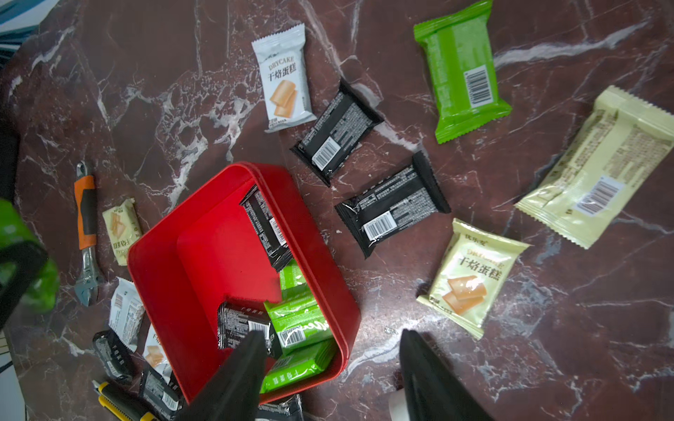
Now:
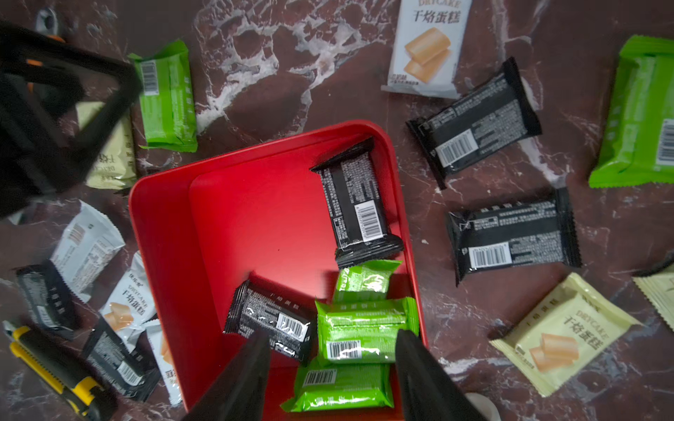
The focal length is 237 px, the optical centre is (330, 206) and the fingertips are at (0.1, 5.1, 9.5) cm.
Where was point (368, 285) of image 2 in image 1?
[299, 279]
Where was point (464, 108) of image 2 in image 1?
[320, 124]
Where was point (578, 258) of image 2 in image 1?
[446, 204]
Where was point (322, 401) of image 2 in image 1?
[277, 380]
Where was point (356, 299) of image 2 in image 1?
[295, 293]
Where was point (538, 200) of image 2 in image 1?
[400, 169]
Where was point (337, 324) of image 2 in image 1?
[280, 316]
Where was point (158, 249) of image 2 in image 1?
[154, 293]
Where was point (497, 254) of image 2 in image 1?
[384, 223]
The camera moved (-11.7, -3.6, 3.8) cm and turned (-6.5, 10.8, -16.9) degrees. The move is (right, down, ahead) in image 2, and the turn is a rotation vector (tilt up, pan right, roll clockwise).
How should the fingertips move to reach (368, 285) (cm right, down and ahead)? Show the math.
In image 1: (299, 279)
Lens distortion: small
Without the rotation = (299, 279) rotated by (6.5, -10.8, 16.9) degrees = (237, 235)
Parallax in x = 237 - 368 = -131 px
Pixels from centre = 237 - 330 = -93 px
Depth = (focal length × move right - pixels from centre × move ahead) / parallax = (237 × (-11.7) - (-93) × 3.8) / (-131) = (-2772.9 - (-353.4)) / (-131) = -2419.5 / (-131) = 18.5 cm
Right of the camera ≈ 3.0 cm
Down from the camera ≈ 5.7 cm
From the fingertips = (right, down, depth) - fingertips = (3.0, 5.7, 18.5) - (0.1, 5.1, 9.5) = (2.9, 0.6, 9.0) cm
Would the fingertips close on that exact spot? no
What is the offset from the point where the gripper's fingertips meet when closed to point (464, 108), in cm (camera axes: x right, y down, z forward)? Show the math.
In image 1: (320, 124)
Lens distortion: small
Without the rotation = (320, 124) rotated by (6.5, -10.8, 16.9) degrees = (304, 85)
Parallax in x = 304 - 464 = -160 px
Pixels from centre = 304 - 330 = -26 px
Depth = (focal length × move right - pixels from centre × move ahead) / parallax = (237 × (-11.7) - (-26) × 3.8) / (-160) = (-2772.9 - (-98.8)) / (-160) = -2674.1 / (-160) = 16.7 cm
Right of the camera ≈ 9.4 cm
Down from the camera ≈ -6.5 cm
From the fingertips = (right, down, depth) - fingertips = (9.4, -6.5, 16.7) - (0.1, 5.1, 9.5) = (9.3, -11.6, 7.2) cm
Would the fingertips close on that exact spot? no
